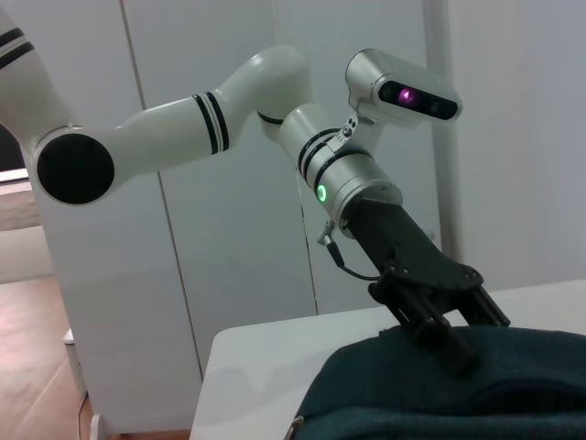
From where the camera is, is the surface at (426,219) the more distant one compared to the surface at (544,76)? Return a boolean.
true
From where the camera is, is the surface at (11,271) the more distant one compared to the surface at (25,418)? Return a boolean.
true
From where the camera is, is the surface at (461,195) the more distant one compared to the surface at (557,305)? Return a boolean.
true
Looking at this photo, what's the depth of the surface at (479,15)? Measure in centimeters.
94.9
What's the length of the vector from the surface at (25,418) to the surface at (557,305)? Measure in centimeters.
146.9
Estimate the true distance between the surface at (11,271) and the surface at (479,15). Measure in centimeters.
233.9
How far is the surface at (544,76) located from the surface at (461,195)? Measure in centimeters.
40.7
